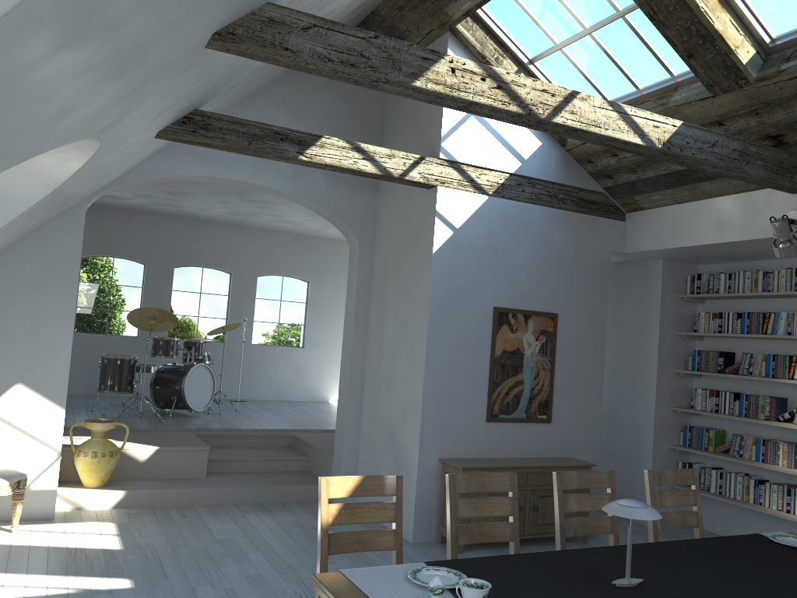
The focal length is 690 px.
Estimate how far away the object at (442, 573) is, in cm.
285.2
